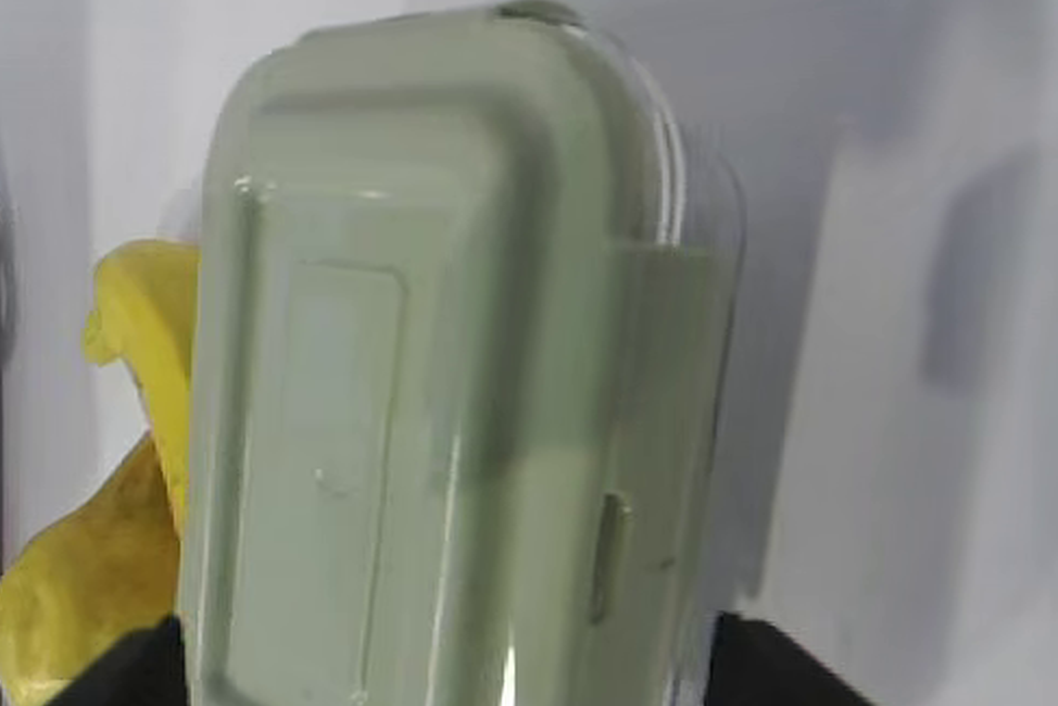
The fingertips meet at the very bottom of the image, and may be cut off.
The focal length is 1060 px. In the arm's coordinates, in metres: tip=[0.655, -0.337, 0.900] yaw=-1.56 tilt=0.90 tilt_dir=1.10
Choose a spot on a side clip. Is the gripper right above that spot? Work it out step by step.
Side clip: at (618, 555)
Going straight down, the gripper lands at: (620, 645)
Offset right in the image ~ 0.000 m
Offset up in the image ~ 0.012 m
Image right, in the arm's axes = (cos(yaw), sin(yaw)) = (cos(-1.56), sin(-1.56)) = (0.011, -1.000)
Image up, in the arm's axes = (-sin(yaw), cos(yaw)) = (1.000, 0.011)
Move = offset right * image right + offset up * image up = 0.000 * (0.011, -1.000) + 0.012 * (1.000, 0.011) = (0.012, 0.000) m
New position = tip + move = (0.655, -0.337) + (0.012, 0.000) = (0.667, -0.337) m
Length of the move = sqrt(0.012**2 + 0.000**2) = 0.012 m
Lined up (within 0.02 m)? 0.012 < 0.02, so yes
